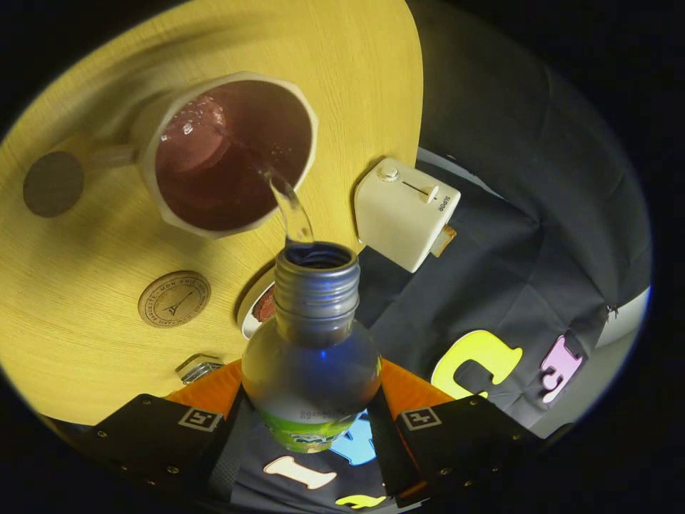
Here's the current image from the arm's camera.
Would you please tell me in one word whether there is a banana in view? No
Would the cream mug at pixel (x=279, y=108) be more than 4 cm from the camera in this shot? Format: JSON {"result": true}
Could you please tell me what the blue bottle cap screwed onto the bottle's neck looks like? There is no cap on the bottle's neck; it is open.
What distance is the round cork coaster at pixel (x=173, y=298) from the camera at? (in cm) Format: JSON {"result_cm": 19.5}
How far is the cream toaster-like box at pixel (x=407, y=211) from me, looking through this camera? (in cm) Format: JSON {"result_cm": 33.7}
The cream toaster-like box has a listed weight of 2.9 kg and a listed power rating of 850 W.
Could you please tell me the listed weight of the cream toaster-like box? The cream toaster-like box has a listed weight of 2.9 kg.
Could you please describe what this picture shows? A gripper holds an open bottle as clear liquid pours between it and a mug above a light wooden table, with a cream toaster-like box and colourful letter shapes on dark fabric nearby.
